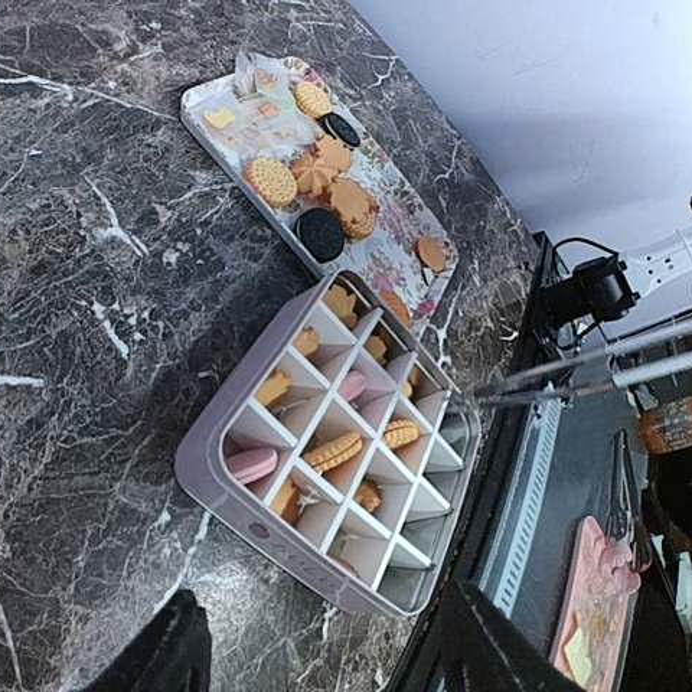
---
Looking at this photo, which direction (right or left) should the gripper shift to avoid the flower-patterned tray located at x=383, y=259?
left
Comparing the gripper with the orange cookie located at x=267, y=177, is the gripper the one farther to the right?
yes
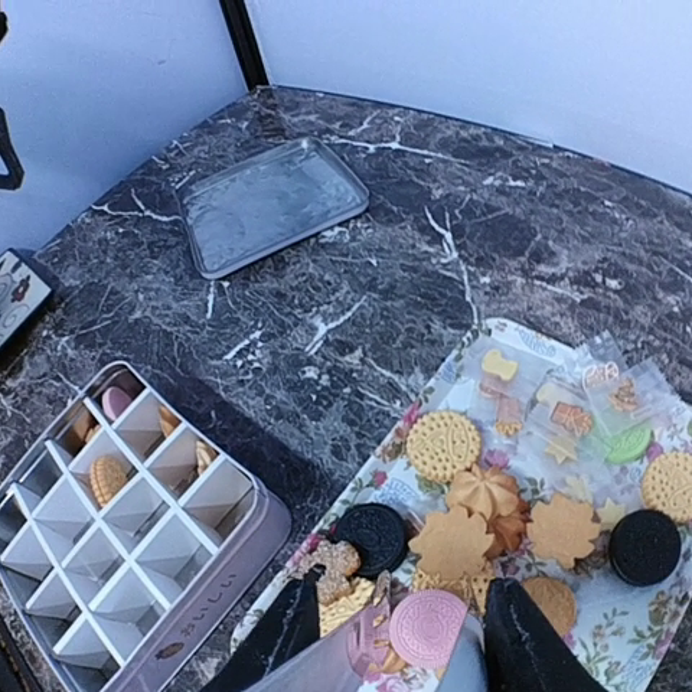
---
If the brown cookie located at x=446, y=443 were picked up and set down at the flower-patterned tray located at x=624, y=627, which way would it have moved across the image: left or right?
right
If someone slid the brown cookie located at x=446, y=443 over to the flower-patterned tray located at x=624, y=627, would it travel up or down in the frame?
down
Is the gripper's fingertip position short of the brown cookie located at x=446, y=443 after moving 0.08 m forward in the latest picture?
yes
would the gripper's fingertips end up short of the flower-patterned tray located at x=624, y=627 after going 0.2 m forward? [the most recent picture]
no
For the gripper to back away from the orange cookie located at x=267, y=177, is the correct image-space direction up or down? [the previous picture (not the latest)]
down
